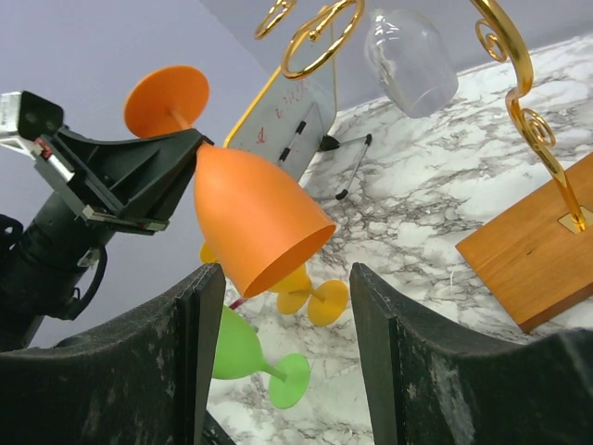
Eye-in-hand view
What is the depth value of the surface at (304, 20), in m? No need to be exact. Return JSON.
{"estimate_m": 0.74}
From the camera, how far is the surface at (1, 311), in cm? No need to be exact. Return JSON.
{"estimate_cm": 29}
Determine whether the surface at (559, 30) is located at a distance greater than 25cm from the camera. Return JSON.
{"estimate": true}
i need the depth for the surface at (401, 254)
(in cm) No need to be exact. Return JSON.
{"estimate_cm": 50}
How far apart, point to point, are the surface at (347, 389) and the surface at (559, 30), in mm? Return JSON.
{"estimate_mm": 596}
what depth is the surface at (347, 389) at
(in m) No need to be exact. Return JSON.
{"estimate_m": 0.43}
